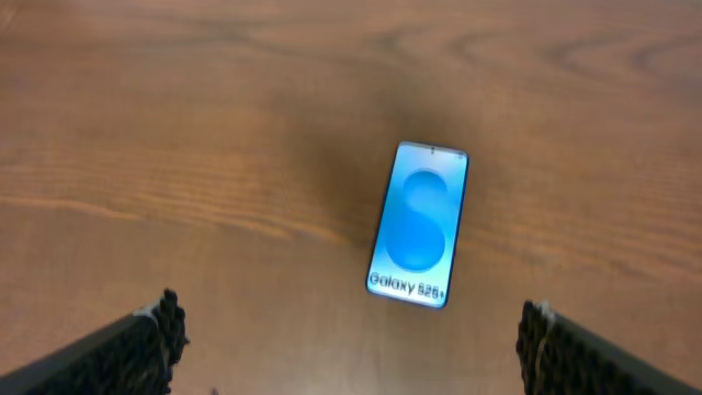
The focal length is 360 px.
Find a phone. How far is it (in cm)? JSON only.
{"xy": [410, 268], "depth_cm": 32.8}
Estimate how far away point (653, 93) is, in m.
0.381
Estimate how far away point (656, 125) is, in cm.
36.8
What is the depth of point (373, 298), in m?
0.328
